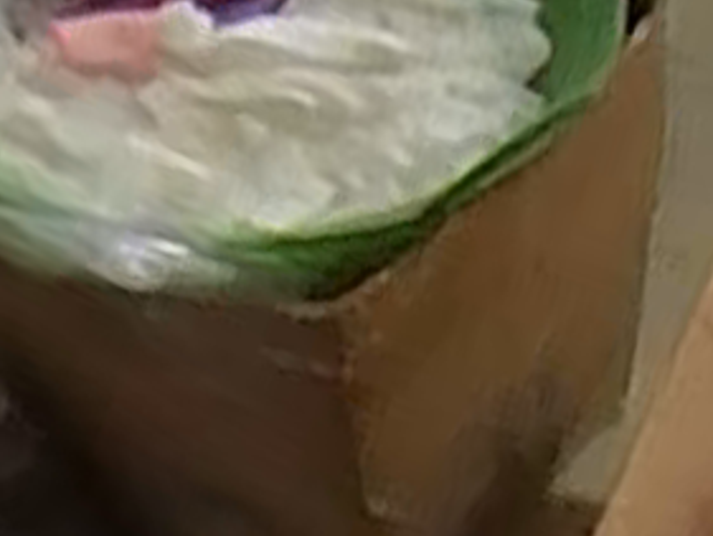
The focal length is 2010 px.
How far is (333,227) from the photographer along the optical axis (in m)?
0.905

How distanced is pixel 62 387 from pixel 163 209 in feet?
0.537

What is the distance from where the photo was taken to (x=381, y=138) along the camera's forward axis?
37.29 inches

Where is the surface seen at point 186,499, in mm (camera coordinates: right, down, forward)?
(-88, 120, 1038)

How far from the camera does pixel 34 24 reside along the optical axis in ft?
3.441

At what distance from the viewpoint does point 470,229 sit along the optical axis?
0.866 metres

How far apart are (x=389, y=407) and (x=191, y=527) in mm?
216

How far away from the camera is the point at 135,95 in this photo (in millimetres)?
986

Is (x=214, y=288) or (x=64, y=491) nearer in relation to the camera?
(x=214, y=288)

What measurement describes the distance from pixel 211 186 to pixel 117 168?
4.7 cm

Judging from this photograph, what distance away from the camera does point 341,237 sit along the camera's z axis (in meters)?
0.896

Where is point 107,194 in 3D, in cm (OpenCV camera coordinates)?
(-11.5, -3.4, 92.5)

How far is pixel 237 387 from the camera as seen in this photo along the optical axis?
91.9 centimetres

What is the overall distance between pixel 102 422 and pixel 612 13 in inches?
13.07

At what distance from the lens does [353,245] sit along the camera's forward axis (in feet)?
2.916

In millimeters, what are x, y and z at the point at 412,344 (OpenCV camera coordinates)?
(24, 33, 876)

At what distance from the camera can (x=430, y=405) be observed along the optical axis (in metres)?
0.885

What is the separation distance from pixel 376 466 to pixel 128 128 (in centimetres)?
20.3

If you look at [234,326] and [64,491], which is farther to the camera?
[64,491]
